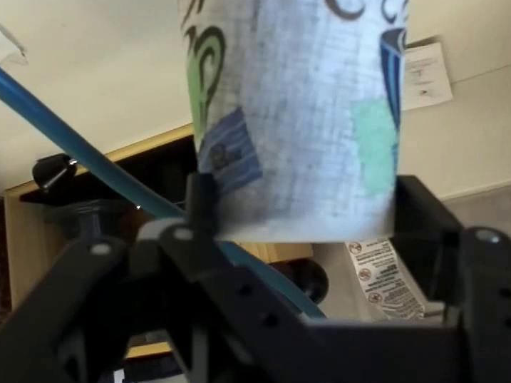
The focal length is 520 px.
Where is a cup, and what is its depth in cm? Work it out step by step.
Location: (300, 75)
Opposite edges: (187, 66), (403, 66)
Size in pixels = 403 - 187 = 216 px
Real size ≈ 6.5 cm
Depth = focal length · real size / size in pixels = 520 · 6.5 / 216 = 15.6 cm
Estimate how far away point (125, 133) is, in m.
0.473
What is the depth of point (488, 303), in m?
0.092
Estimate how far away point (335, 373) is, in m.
0.074
